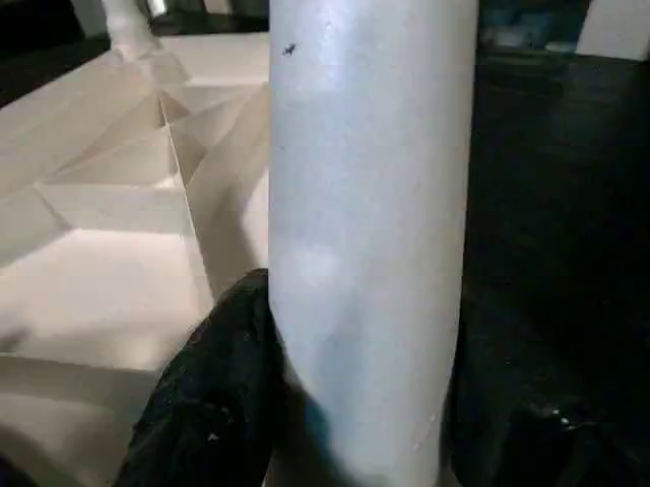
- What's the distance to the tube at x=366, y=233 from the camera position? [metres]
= 0.070
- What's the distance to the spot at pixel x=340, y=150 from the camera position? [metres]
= 0.069
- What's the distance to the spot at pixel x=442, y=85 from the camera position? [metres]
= 0.069
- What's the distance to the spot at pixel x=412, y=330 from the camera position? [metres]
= 0.074
